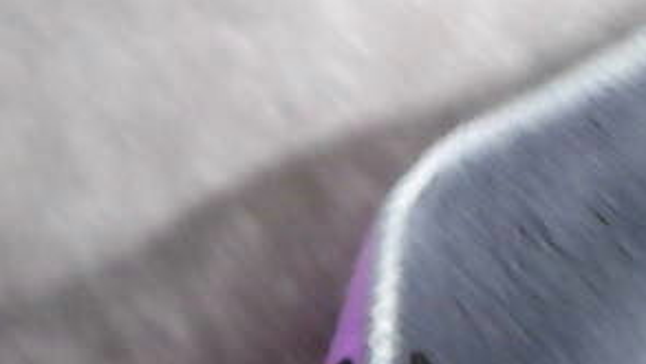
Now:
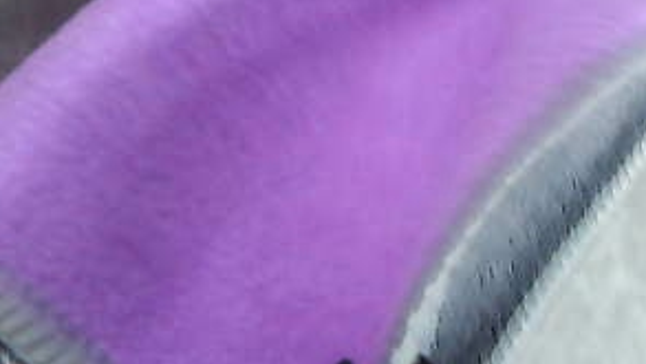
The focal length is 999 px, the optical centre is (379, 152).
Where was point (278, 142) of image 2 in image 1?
out of view
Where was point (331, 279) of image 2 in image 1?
out of view
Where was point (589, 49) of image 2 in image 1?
out of view
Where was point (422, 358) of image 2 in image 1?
on the gripper
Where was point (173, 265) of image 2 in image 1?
out of view
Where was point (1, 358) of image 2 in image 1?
out of view
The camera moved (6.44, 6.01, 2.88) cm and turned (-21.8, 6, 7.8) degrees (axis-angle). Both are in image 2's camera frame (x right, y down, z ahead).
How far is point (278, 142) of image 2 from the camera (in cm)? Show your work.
Match in image 1: out of view, so can't triangulate
Estimated depth ~ 17.7 cm
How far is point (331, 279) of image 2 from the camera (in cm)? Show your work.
Match in image 1: out of view, so can't triangulate
Estimated depth ~ 18.1 cm
